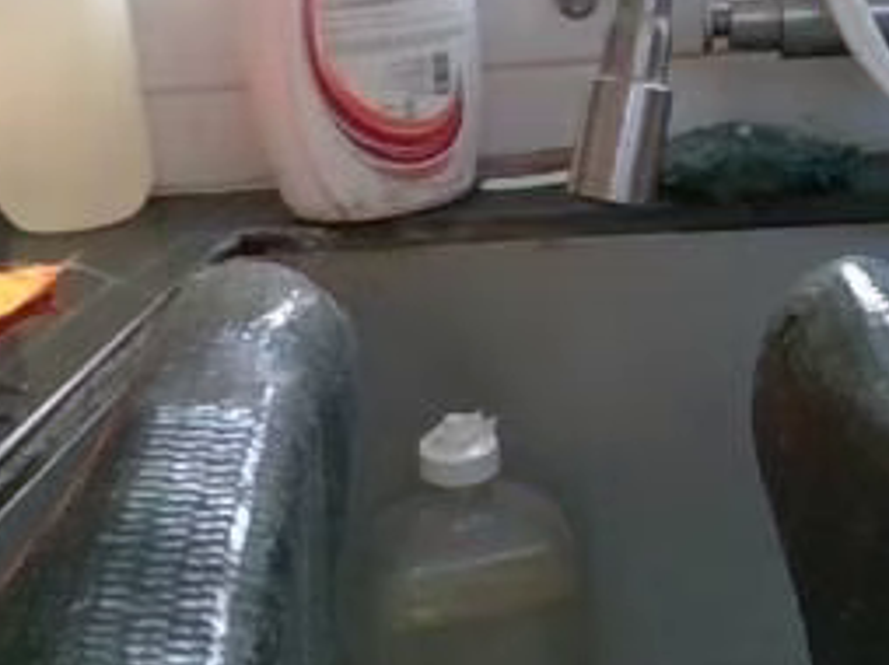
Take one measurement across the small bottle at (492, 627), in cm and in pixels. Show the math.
Actual size ≈ 7.4 cm
Edges: (379, 634), (578, 623)
Apparent size = sqrt((578 - 379)^2 + (634 - 623)^2) = 199 px
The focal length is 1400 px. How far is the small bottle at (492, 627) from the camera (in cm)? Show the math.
Depth = focal length * actual size / apparent size = 1400 * 7.4 / 199 = 52.1 cm
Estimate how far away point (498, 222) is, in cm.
53.5
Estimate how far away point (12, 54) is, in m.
0.56
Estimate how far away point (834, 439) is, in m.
0.08
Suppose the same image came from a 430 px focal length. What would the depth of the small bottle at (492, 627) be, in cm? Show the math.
Depth = focal length * actual size / apparent size = 430 * 7.4 / 199 = 16.0 cm
